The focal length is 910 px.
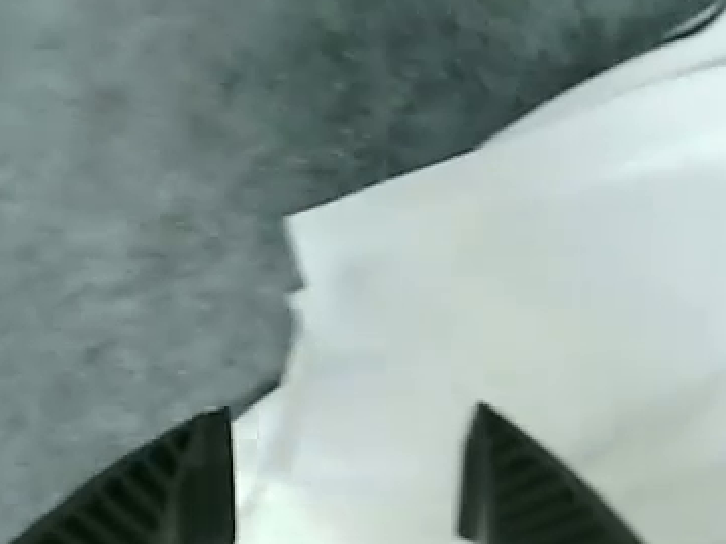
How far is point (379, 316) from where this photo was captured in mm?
220

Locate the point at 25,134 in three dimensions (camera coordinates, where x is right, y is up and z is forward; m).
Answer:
(-0.092, 0.038, 0.243)

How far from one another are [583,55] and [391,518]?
0.118 meters

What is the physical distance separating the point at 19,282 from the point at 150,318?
0.040 meters

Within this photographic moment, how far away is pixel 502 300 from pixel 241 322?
65 mm

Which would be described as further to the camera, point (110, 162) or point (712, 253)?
point (110, 162)

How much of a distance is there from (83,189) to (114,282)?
2.7cm

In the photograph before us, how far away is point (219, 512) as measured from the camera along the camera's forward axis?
0.399ft

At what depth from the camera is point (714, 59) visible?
208mm

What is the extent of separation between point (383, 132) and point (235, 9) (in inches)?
2.01

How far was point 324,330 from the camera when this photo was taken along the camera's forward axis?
22.3cm

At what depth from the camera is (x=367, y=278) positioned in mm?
221

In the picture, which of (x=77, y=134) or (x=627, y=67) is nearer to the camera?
(x=627, y=67)

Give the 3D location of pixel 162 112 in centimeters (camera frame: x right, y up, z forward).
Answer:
(-5.2, 4.2, 23.6)

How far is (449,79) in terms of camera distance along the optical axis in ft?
0.735

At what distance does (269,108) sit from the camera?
0.758ft

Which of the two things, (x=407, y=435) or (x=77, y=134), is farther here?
(x=77, y=134)

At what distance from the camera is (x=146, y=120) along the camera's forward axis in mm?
237

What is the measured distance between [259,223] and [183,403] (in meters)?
0.050

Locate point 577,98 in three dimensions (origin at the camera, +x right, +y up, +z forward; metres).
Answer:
(0.049, 0.040, 0.214)

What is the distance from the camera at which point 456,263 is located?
0.216m
